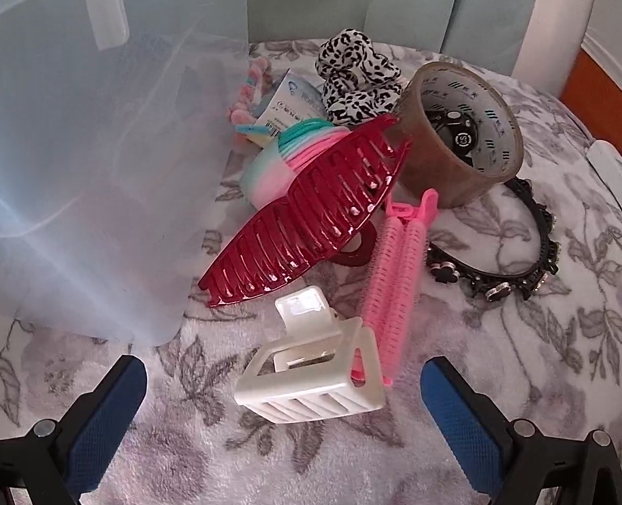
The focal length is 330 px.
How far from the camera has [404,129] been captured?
0.177 meters

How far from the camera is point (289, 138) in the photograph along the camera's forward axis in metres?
0.153

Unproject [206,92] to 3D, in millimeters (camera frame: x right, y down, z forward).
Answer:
(-52, -84, 150)

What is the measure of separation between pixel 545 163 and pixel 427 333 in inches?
9.16

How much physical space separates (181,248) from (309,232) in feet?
0.209

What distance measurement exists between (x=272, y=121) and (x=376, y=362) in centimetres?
15.7

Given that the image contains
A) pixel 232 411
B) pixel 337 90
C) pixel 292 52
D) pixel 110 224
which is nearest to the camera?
pixel 110 224

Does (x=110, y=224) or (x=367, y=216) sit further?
(x=367, y=216)

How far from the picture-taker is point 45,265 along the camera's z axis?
75 mm

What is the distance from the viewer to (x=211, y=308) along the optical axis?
161 mm

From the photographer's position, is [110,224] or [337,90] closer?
[110,224]

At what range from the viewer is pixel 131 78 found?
3.04 inches

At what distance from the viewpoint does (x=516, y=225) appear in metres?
0.200

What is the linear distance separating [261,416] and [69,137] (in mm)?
129

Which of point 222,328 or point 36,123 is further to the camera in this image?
point 222,328

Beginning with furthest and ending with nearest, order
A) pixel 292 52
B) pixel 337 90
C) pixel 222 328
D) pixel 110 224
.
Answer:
pixel 292 52, pixel 337 90, pixel 222 328, pixel 110 224

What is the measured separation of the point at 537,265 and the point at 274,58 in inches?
13.89

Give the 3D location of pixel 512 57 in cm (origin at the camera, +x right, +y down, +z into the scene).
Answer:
(30.4, -28.7, 34.9)

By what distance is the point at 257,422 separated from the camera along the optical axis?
0.129m

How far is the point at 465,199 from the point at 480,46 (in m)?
0.318

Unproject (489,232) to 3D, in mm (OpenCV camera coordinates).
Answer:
(120, -14, 196)

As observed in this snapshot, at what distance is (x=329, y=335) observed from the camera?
0.406ft

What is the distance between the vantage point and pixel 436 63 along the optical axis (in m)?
0.171
